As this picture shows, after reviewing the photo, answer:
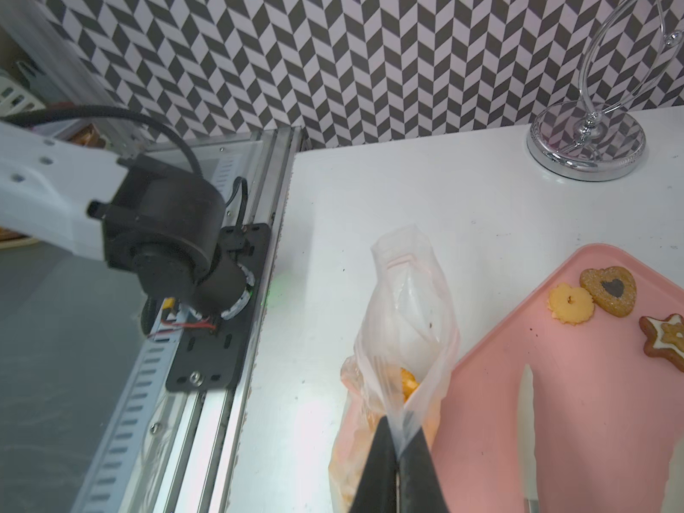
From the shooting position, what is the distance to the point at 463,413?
23.4cm

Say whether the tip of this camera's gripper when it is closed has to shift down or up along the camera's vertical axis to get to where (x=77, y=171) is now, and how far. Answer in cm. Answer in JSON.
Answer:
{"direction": "up", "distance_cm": 10.6}

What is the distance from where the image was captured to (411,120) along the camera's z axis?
1.621ft

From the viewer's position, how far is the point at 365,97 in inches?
18.55

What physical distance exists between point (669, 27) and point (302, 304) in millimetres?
615

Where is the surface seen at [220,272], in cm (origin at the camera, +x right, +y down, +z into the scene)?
(-11.6, 1.5, 29.8)

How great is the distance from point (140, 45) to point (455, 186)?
48.3cm

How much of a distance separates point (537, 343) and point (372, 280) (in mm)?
176

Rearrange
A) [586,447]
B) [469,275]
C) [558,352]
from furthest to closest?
[469,275]
[558,352]
[586,447]

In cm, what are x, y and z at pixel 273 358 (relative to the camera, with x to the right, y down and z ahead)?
(-6.7, 9.8, 30.0)

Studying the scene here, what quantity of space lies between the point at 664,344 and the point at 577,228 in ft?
0.467

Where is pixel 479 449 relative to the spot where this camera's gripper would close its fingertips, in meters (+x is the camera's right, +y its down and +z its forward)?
(0.095, 0.092, 0.126)

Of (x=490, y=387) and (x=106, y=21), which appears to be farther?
(x=106, y=21)

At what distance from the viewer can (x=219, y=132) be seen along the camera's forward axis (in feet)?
1.795

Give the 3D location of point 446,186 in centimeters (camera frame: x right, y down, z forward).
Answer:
(15.0, -9.2, 39.3)

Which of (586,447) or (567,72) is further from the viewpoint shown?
(567,72)

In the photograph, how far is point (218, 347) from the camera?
309 mm

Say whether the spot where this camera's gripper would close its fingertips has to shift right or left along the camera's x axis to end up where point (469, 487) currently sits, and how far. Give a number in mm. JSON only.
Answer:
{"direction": "right", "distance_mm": 81}

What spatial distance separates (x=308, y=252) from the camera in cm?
37.1

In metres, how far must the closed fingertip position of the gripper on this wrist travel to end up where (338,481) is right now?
0.143

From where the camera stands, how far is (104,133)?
558mm

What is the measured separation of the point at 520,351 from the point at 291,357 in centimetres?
22.3

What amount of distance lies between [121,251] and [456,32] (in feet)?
1.528

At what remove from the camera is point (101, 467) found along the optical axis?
0.903 feet

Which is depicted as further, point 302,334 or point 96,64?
point 96,64

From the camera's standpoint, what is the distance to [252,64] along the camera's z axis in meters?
0.452

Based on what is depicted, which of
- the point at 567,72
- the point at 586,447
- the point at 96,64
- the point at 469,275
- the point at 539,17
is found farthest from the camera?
the point at 96,64
